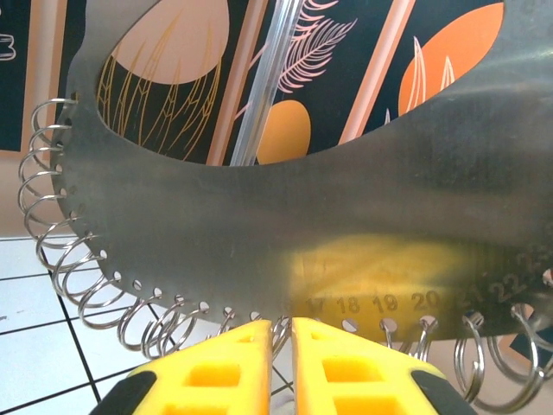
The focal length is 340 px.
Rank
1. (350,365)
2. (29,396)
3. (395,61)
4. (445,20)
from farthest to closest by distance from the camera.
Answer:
(395,61)
(445,20)
(29,396)
(350,365)

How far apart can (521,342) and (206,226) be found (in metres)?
0.52

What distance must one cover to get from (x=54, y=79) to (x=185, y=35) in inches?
9.50

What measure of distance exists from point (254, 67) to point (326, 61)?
6.72 inches

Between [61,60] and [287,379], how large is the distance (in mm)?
580

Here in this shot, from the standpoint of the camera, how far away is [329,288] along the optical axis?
106mm

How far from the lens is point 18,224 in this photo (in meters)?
0.55

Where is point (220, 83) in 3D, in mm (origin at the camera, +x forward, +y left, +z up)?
(727, 118, 273)

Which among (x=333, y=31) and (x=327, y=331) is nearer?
(x=327, y=331)

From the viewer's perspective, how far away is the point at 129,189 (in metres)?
0.12

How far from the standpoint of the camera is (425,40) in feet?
1.78

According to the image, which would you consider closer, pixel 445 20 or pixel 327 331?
pixel 327 331

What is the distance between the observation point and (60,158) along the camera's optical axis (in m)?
0.12

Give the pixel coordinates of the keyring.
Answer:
(227, 319)

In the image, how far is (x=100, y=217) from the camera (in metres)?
0.13

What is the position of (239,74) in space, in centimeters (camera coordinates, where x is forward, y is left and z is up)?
(74.7, 8.0, 29.9)

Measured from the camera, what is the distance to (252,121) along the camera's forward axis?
2.624ft

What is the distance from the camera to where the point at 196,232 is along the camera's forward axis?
0.375 feet
